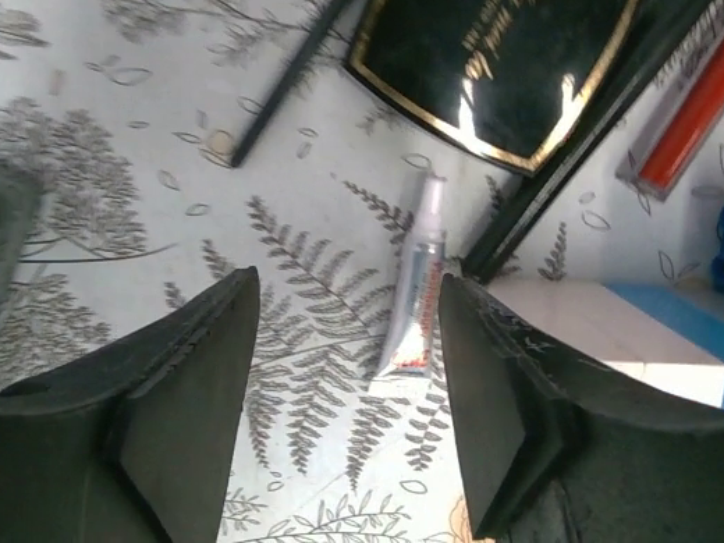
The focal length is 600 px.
[request] Judged from the camera's view, is the sentence 'the black square compact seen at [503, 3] is not on the gripper's right' false or true?
[reply] False.
[request] From the viewpoint of someone looking back toward the camera, is the black square compact on their right or left?
[reply] Left.
